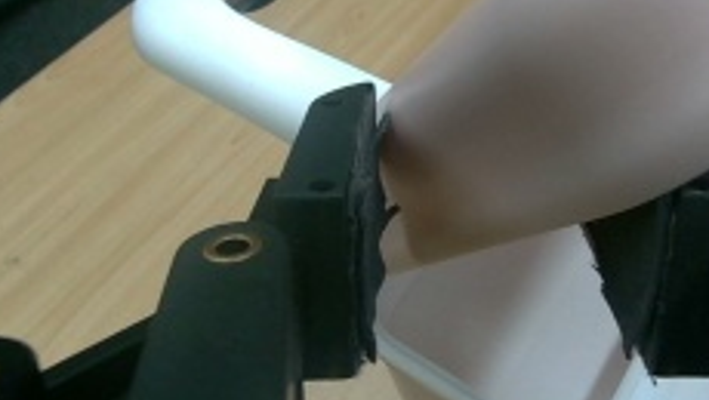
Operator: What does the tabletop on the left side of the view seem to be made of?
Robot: Wood or wood-effect laminate
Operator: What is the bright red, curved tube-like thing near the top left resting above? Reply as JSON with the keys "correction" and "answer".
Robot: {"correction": "The curved tube-like thing near the top left is white, not red.", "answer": "the table"}
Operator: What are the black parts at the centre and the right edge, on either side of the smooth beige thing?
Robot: Your gripper's fingers
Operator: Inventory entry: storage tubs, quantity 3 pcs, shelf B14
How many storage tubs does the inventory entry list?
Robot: 3 pcs
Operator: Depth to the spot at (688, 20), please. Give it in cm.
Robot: 6.7 centimeters.
